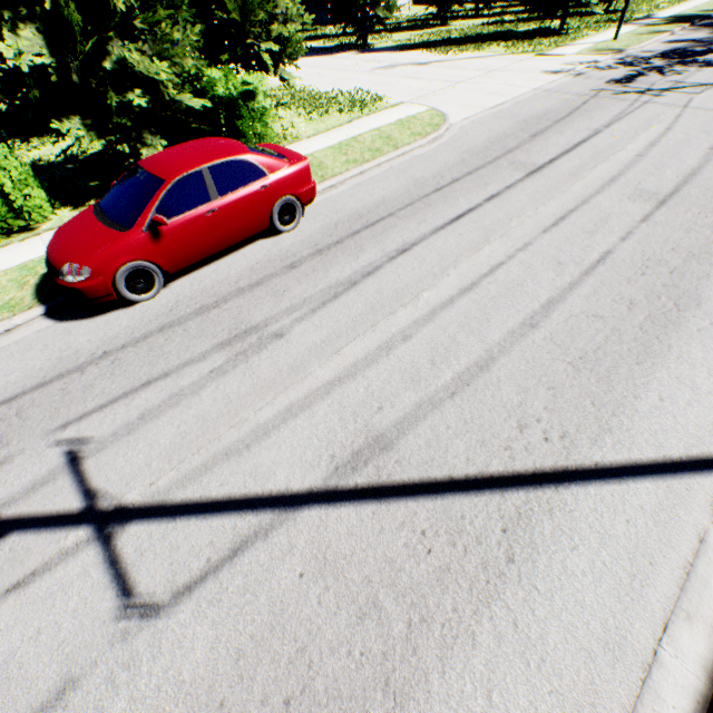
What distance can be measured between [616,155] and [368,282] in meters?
7.72

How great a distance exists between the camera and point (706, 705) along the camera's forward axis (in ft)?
8.01

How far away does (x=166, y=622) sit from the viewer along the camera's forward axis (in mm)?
2979

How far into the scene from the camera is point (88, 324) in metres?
5.80

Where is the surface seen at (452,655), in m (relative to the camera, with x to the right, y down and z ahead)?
(0.73, 2.27, 2.71)

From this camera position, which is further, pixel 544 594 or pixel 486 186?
pixel 486 186

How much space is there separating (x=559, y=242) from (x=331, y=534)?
616 centimetres

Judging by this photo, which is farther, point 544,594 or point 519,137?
point 519,137

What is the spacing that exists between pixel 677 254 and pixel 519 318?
3256 mm

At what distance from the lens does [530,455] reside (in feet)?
12.3

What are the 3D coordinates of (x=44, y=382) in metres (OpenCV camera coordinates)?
(-4.37, 0.37, 4.98)

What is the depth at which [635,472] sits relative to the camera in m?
3.54

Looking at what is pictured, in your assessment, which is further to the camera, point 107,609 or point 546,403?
point 546,403

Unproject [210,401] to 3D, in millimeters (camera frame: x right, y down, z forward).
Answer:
(-1859, 572, 4523)

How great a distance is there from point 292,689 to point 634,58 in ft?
78.8

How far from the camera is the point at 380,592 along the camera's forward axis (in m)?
3.01

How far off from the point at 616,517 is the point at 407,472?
193 centimetres

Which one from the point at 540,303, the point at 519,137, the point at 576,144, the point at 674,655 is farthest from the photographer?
the point at 519,137

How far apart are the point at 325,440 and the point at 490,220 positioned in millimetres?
5665

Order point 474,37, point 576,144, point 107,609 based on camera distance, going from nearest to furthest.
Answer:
point 107,609, point 576,144, point 474,37

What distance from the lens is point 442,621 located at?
9.36 feet

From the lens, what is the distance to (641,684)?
2.53m

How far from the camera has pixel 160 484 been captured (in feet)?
12.5
